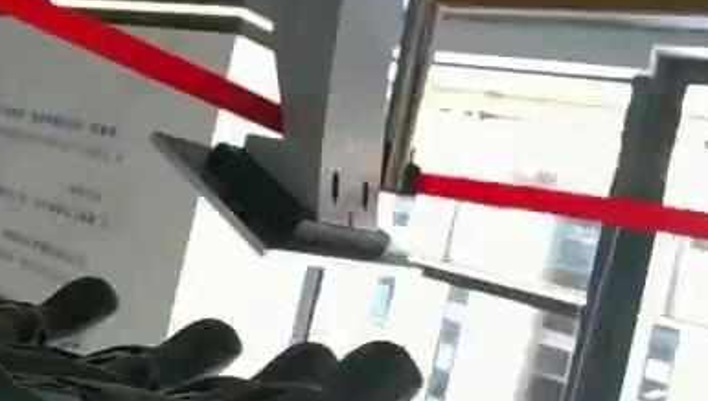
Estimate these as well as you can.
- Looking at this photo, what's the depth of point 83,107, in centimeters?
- It's 341.6 centimeters away.
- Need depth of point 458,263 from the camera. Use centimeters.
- Its depth is about 367.9 centimeters.
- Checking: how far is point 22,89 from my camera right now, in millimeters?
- Maybe 3575 millimeters.
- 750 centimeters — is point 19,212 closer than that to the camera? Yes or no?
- Yes.
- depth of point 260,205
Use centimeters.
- 120.5 centimeters, roughly.
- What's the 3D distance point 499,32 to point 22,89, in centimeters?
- My estimate is 217.3 centimeters.
